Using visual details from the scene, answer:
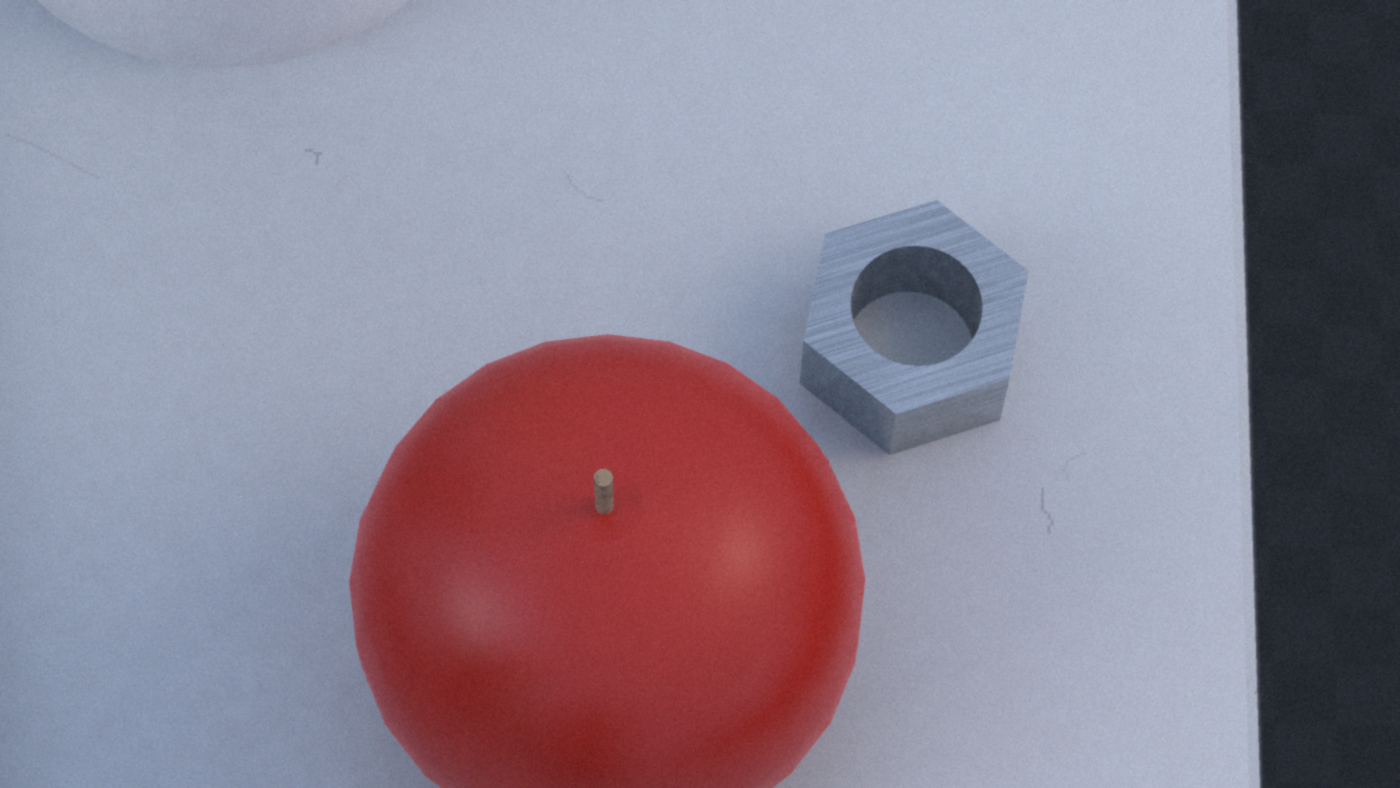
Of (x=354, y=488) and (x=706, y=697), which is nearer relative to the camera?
(x=706, y=697)

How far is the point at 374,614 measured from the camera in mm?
487

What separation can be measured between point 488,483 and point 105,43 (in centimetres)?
14.0

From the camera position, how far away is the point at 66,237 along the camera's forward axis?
22.21 inches

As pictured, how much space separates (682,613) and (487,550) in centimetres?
2.8

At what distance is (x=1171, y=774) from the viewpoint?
0.531 meters

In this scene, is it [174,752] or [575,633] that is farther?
[174,752]

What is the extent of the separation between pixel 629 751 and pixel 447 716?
0.026 m

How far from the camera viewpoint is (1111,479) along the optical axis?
0.550 m

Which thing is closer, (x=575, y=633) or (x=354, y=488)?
(x=575, y=633)

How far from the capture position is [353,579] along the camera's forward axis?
498mm

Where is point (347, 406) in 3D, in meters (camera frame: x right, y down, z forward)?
(-0.055, 0.002, 0.553)

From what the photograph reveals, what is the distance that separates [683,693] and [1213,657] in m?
0.104

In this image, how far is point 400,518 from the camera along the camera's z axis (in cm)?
48.5

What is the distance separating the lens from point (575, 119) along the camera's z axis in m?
0.574

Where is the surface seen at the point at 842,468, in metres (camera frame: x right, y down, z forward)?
(0.022, 0.012, 0.550)

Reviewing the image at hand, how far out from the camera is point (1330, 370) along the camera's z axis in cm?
121.7
